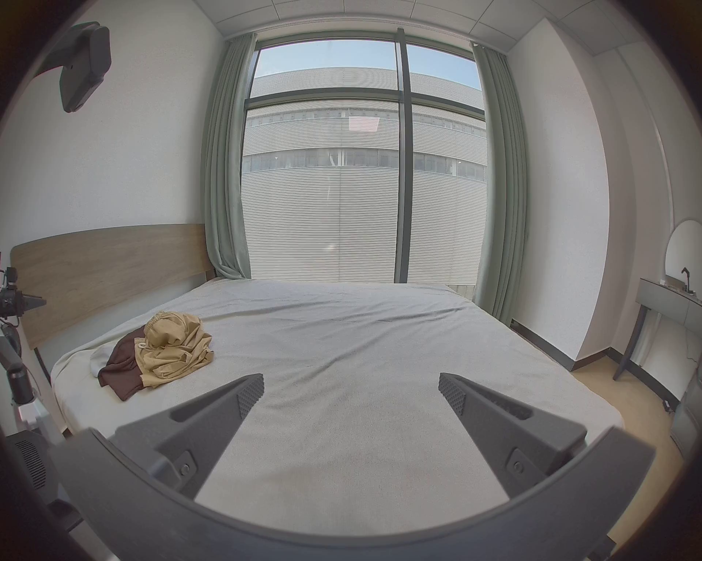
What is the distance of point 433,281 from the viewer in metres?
1.514

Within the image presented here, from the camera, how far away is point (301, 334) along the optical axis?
70.6cm

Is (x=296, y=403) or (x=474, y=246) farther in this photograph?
(x=474, y=246)

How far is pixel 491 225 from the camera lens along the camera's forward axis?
1.281 metres

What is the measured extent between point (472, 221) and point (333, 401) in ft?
5.478

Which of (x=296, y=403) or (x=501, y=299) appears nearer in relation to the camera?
(x=296, y=403)

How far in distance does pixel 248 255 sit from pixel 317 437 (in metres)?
1.528

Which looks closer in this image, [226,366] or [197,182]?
[226,366]

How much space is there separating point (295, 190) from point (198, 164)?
904mm

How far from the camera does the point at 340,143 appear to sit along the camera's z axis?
1361 millimetres

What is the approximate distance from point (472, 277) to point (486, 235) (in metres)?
0.388

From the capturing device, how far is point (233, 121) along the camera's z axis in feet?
3.589

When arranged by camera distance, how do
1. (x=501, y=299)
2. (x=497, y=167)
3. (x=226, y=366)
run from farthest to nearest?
(x=501, y=299) > (x=497, y=167) > (x=226, y=366)

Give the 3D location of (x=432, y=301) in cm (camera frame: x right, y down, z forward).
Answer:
(49.0, 12.6, 107.6)

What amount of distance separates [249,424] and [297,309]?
2.080 feet

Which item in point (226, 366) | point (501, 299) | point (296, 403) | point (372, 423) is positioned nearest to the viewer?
point (372, 423)

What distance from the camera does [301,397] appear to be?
413 millimetres

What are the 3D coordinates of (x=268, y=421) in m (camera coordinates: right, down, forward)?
(-0.181, 0.309, 0.337)

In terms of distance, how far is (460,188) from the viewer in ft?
4.420

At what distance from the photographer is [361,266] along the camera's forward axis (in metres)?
1.597

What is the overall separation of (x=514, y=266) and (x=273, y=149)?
2.280 metres

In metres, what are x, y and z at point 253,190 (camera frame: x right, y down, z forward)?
(-0.826, -0.768, 1.415)

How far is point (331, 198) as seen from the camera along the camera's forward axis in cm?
146.9
